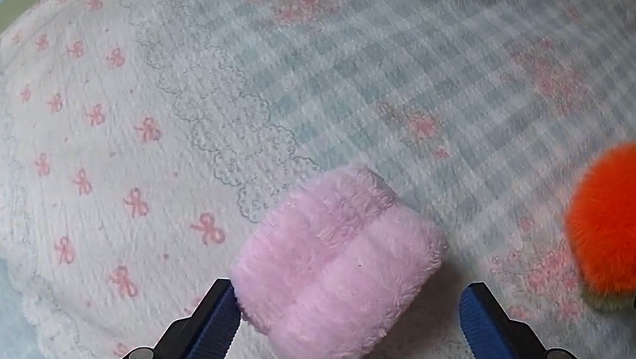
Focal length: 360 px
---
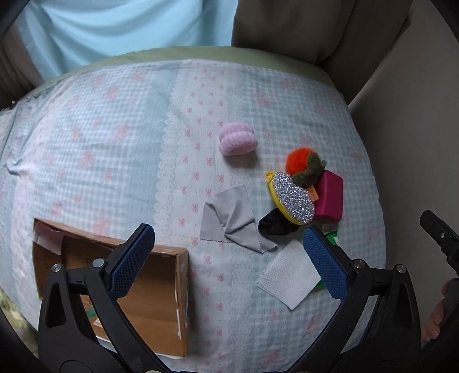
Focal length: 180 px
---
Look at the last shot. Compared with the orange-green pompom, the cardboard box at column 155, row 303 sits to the left in the photo.
